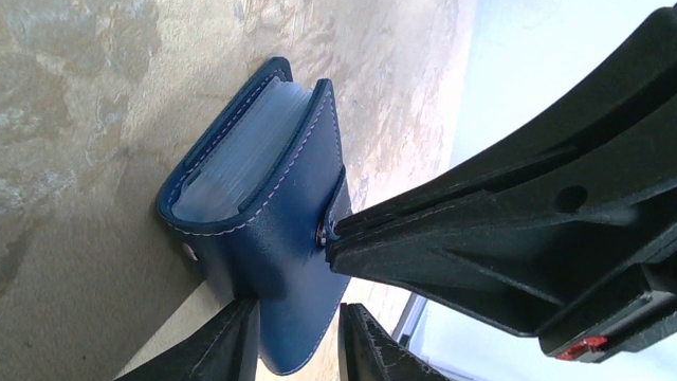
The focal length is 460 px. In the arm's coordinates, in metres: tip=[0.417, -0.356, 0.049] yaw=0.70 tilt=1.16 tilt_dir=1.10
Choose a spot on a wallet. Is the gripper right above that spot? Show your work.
Wallet: at (257, 233)
Going straight down, the gripper lands at: (269, 299)
Error right in the image ≈ -0.009 m
Error up in the image ≈ 0.030 m
Image right, in the arm's axes = (cos(yaw), sin(yaw)) = (cos(0.70), sin(0.70)) = (0.765, 0.644)
Image up, in the arm's axes = (-sin(yaw), cos(yaw)) = (-0.644, 0.765)
Move = error right × image right + error up × image up = -0.009 × (0.765, 0.644) + 0.030 × (-0.644, 0.765) = (-0.026, 0.017) m
Goal = tip + move = (0.417, -0.356) + (-0.026, 0.017) = (0.391, -0.339) m
Length of the move = √((-0.026)² + 0.017²) = 0.031 m
Lined up (within 0.02 m)? 0.031 ≥ 0.02, so no
